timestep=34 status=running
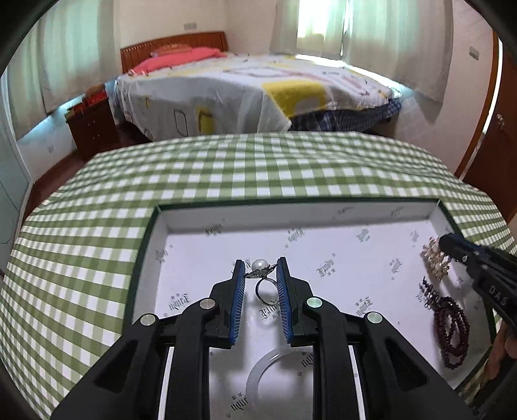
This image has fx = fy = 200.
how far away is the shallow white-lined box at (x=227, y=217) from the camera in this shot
17.4 centimetres
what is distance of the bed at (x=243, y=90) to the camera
37.5 centimetres
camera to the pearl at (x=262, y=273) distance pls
13.5 centimetres
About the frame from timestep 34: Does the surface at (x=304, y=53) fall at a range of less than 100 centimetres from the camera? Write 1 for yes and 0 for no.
0
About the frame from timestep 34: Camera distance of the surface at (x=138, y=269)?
12.3 centimetres
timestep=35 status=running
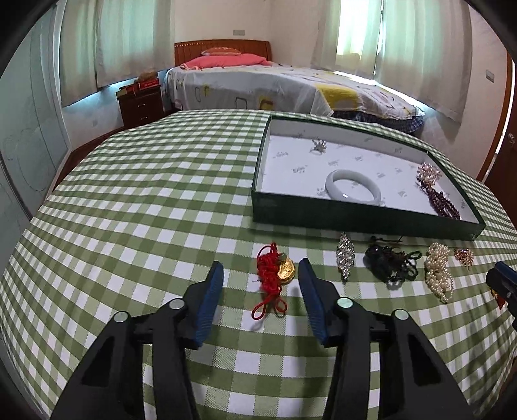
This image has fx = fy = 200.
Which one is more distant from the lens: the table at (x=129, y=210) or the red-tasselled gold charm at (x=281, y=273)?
the table
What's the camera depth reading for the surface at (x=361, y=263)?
14.9 centimetres
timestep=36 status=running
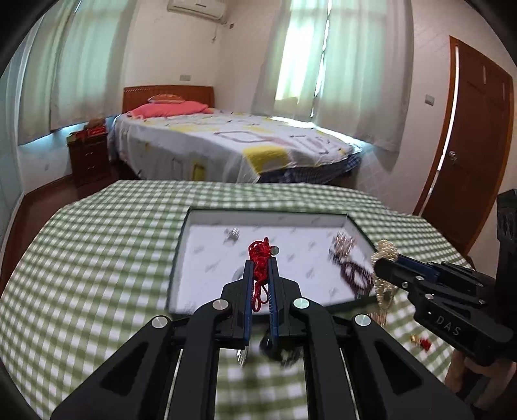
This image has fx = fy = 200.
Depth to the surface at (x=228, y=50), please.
205.2 centimetres
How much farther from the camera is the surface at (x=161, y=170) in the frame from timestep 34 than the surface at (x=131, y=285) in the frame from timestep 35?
12.5 centimetres
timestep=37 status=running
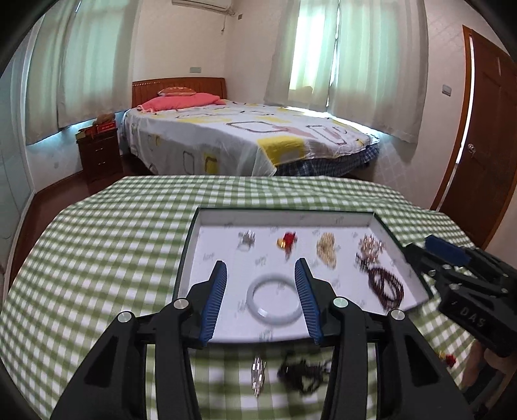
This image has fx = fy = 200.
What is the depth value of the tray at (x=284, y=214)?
32.9 centimetres
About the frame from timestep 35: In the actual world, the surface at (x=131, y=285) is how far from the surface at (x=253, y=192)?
12.3 centimetres
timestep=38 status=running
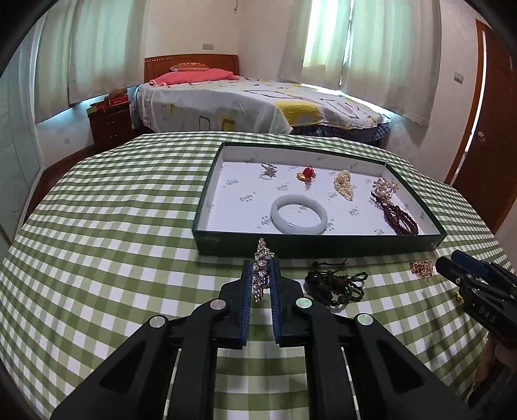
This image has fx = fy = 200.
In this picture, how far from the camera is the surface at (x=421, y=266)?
18.8 centimetres
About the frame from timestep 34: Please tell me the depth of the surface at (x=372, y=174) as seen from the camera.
24.1 centimetres
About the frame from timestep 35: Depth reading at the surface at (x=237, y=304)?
12.5 centimetres
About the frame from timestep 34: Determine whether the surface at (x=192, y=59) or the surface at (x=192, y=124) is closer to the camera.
the surface at (x=192, y=124)
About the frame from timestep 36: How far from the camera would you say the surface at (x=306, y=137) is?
124.1 centimetres
